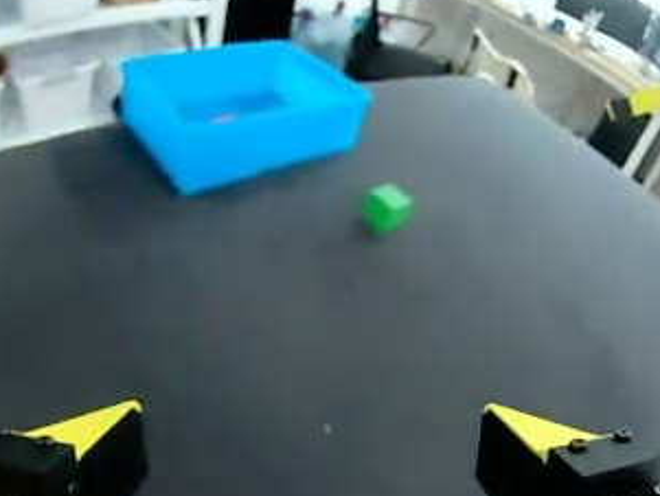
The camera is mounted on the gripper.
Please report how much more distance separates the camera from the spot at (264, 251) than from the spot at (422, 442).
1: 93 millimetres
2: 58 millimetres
1: 93 millimetres
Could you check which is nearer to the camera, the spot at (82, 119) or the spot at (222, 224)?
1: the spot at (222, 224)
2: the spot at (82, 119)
1: the spot at (222, 224)
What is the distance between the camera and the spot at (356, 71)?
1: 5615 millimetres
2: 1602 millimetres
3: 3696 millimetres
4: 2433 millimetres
2: 1602 millimetres
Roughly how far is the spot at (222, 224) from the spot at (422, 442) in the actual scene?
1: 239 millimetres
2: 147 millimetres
1: 239 millimetres
